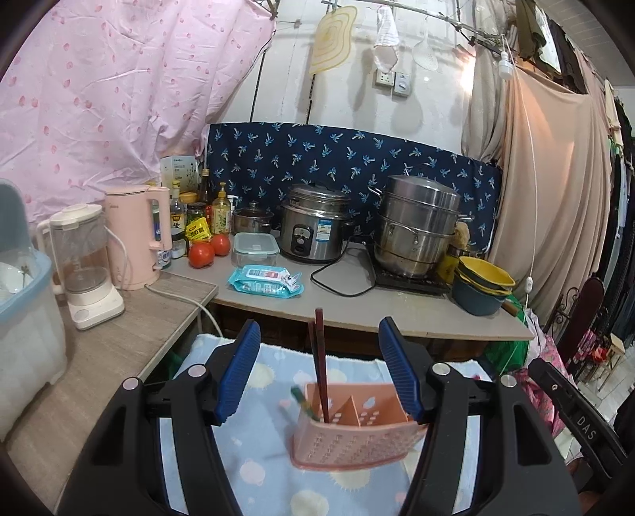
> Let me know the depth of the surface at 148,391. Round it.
Roughly 6 cm from the viewpoint.
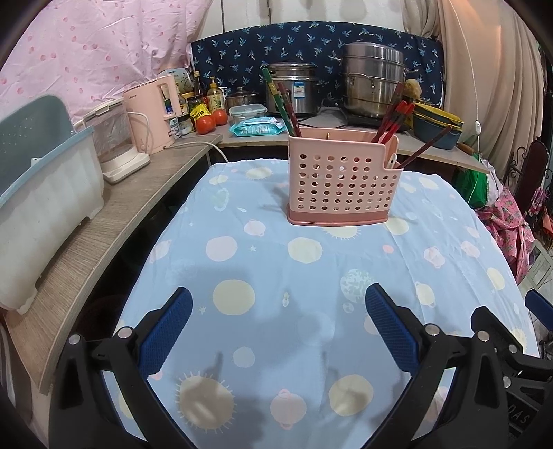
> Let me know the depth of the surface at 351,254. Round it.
Roughly 29 cm from the viewpoint.
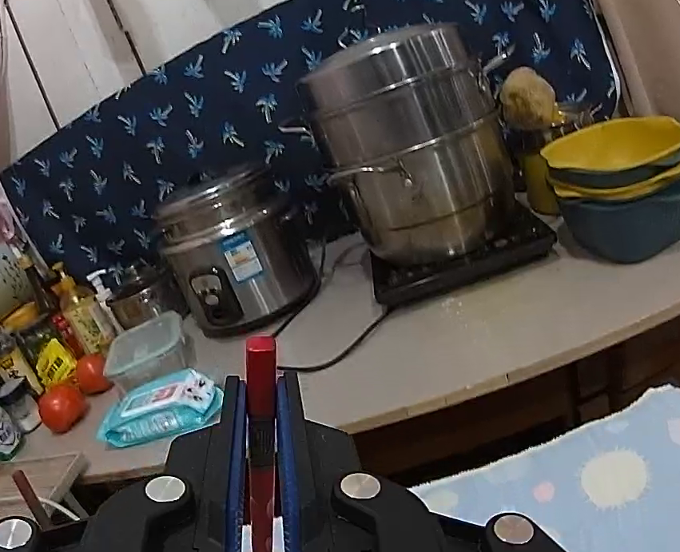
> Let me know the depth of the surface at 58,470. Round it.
Roughly 56 cm from the viewpoint.
